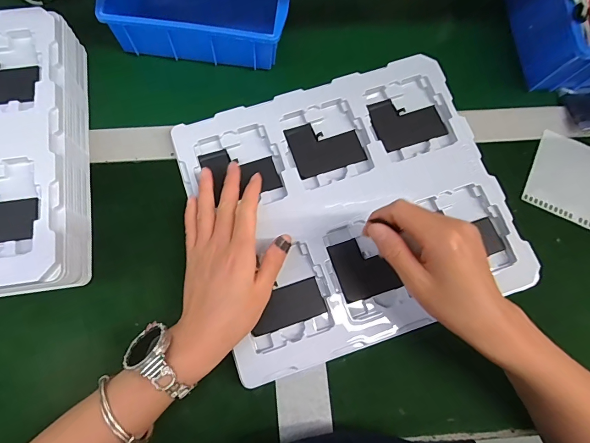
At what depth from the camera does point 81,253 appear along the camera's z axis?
0.352m

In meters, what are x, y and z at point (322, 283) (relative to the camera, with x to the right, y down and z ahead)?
(0.027, 0.062, 0.373)

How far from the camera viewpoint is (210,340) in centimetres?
30.5

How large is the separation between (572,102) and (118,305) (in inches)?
22.16

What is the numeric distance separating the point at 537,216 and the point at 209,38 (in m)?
0.406

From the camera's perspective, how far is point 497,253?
40.0 centimetres

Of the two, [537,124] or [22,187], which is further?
[537,124]

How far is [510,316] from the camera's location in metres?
0.292

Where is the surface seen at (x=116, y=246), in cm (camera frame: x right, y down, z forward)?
(-18.8, 2.6, 37.2)

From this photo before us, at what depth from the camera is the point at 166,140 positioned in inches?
15.50

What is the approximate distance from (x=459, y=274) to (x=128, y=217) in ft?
1.044

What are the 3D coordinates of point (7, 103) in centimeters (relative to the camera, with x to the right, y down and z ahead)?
(-28.1, -11.5, 33.4)

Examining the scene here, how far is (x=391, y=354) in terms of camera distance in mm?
371

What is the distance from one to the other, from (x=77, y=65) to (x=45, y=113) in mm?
93

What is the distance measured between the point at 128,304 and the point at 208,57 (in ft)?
0.952

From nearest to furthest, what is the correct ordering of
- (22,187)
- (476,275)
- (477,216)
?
(476,275) < (22,187) < (477,216)

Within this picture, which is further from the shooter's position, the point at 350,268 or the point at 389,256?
the point at 350,268

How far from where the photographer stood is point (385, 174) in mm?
406

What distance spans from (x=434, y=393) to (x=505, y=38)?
0.452 meters

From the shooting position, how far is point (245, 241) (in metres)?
0.323

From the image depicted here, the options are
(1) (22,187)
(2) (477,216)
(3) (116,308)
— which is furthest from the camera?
(2) (477,216)

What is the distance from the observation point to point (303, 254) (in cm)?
38.0
